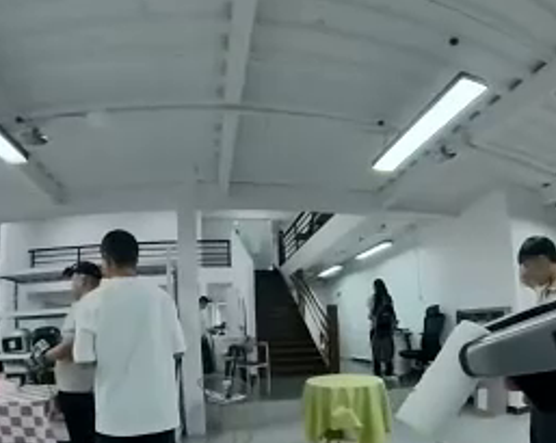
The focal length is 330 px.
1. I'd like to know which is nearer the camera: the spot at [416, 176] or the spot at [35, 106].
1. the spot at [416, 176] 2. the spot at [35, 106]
2. the spot at [35, 106]
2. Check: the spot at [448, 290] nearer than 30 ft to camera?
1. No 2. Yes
2. Yes
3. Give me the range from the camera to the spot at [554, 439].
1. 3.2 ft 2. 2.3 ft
1. 3.2 ft
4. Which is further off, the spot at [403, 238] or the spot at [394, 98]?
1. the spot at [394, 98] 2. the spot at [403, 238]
2. the spot at [403, 238]
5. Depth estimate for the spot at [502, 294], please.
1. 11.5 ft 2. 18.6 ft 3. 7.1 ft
1. 11.5 ft
